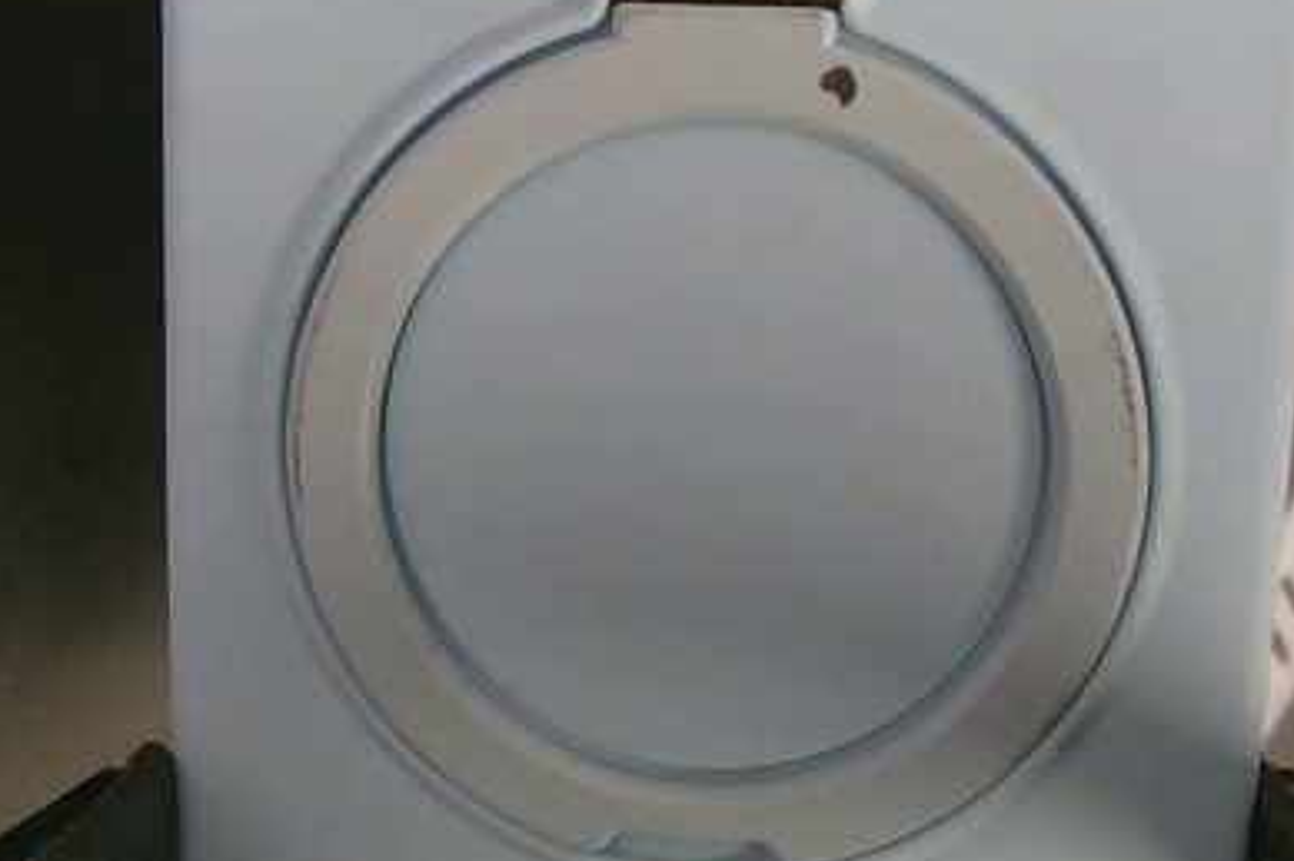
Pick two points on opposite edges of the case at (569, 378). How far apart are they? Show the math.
True size ~ 7.3 cm
Edge pixels: (171, 378), (1292, 378)
Size in the image = 1292 - 171 = 1121 px
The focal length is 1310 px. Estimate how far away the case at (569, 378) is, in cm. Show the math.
Depth = focal length * true size / size in the image = 1310 * 7.3 / 1121 = 8.5 cm
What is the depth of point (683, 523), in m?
0.084
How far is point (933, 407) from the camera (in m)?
0.083
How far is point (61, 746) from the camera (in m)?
0.167
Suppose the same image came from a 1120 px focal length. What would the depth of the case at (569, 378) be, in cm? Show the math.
Depth = focal length * true size / size in the image = 1120 * 7.3 / 1121 = 7.3 cm
